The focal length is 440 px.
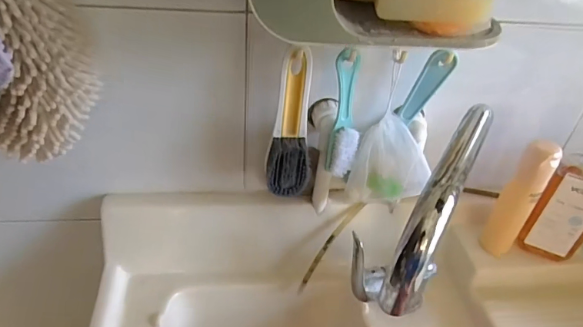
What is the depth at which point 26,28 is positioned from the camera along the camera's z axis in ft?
1.274

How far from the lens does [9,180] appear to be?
56.8cm

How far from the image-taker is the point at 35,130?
441mm

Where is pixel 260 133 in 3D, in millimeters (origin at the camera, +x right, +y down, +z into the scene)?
(-38, -37, 542)

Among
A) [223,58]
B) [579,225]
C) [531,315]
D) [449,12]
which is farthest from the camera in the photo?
[531,315]

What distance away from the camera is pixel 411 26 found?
401 millimetres

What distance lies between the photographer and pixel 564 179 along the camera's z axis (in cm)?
53.3

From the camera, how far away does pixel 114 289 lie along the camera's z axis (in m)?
0.557

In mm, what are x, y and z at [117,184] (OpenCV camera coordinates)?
(-249, 30, 627)

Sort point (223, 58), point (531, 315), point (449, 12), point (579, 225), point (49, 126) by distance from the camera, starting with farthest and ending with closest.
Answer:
point (531, 315) > point (579, 225) > point (223, 58) > point (49, 126) > point (449, 12)

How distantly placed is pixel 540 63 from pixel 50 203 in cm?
69.0

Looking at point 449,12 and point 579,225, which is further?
point 579,225

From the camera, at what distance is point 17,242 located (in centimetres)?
72.7

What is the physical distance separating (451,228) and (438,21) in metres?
0.373

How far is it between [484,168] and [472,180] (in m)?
0.027

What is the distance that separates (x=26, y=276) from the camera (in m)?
0.761

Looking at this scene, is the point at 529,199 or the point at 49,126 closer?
the point at 49,126

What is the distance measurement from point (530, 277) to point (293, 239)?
350 millimetres

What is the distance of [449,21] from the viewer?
1.251 ft

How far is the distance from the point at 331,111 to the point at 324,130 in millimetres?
24

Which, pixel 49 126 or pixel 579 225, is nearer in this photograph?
pixel 49 126

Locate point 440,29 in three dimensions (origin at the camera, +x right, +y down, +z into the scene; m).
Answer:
(0.131, -0.118, 0.386)

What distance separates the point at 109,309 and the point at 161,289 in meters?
0.084
